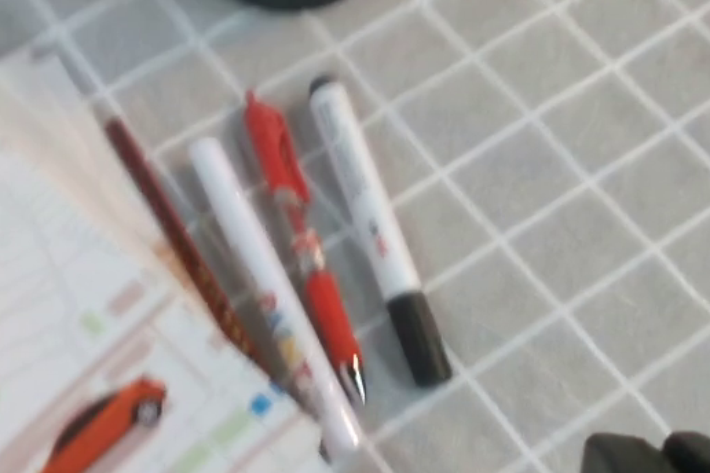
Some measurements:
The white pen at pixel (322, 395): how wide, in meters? 0.014m or so.
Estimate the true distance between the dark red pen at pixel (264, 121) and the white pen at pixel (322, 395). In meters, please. Somewhere around 0.121m.
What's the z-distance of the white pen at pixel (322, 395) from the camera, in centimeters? The depth is 30.2cm.
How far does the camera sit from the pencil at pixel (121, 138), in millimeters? That's 350mm.
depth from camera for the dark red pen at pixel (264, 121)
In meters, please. It's about 0.346m away.
